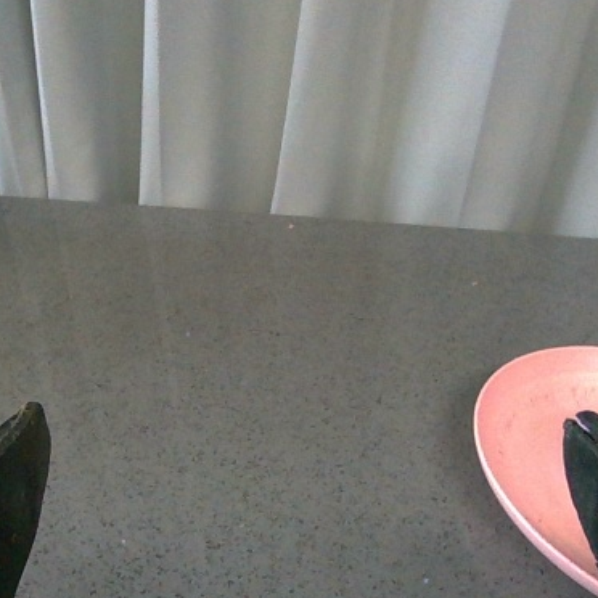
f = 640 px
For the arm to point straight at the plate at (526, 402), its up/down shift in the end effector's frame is 0.223 meters down.
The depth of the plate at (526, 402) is 0.454 meters.
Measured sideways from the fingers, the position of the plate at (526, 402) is 0.194 meters to the right.
